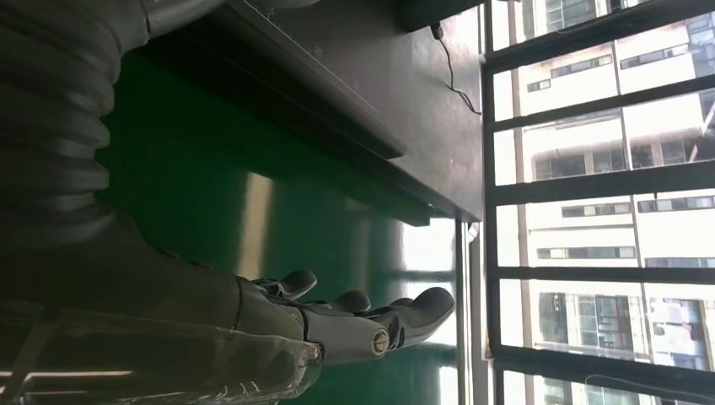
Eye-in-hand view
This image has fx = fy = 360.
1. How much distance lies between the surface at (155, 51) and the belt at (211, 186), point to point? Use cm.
9.2 centimeters
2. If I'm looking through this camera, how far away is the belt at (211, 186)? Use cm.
26.0 centimeters
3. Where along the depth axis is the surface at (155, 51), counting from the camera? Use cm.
21.9 centimeters
